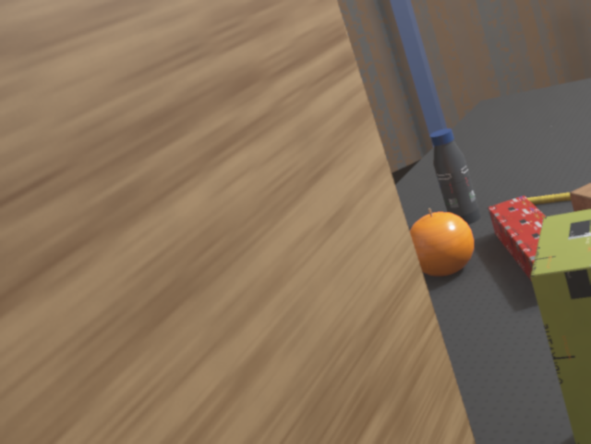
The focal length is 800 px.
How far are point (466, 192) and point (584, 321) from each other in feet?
1.958

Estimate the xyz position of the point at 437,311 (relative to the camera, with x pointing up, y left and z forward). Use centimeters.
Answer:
(-9.9, -15.7, 88.5)

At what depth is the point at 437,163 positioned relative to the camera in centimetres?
107.7

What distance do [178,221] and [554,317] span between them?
1.025 ft

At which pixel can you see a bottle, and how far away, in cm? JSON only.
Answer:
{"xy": [453, 177], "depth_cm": 107.2}

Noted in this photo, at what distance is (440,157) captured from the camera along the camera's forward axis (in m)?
1.071

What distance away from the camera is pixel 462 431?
0.457 m

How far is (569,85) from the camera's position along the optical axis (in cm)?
160.8

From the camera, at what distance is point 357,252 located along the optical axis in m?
0.378

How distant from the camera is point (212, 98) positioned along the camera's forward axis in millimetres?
297

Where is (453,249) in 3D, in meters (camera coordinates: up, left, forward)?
(-0.032, -0.183, 0.925)

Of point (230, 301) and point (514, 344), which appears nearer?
point (230, 301)

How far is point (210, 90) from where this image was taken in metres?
0.296

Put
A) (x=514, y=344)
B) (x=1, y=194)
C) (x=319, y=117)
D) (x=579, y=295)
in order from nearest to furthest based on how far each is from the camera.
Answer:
(x=1, y=194)
(x=319, y=117)
(x=579, y=295)
(x=514, y=344)

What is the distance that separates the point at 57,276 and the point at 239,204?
93mm

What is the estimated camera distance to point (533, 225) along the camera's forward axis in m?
0.919

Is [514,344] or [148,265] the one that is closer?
[148,265]

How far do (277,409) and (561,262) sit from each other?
263 millimetres
